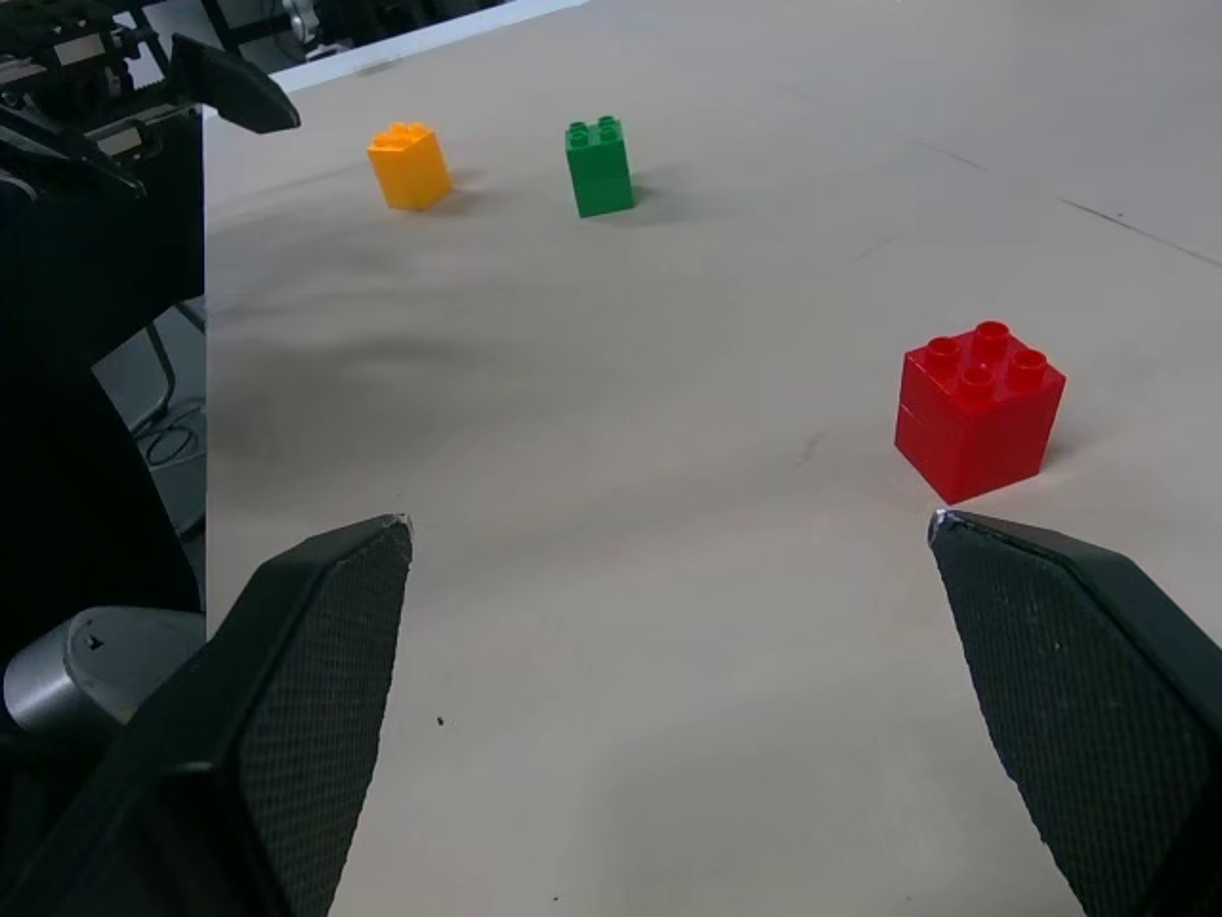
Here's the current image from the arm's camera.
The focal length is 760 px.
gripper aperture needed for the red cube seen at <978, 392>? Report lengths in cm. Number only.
4.5

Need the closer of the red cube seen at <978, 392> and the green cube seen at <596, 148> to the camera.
red cube

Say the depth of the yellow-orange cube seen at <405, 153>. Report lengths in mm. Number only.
419

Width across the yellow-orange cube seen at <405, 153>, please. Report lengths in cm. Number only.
3.8

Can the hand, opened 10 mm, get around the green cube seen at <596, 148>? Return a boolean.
false

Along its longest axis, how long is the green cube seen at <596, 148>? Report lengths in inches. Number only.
1.7

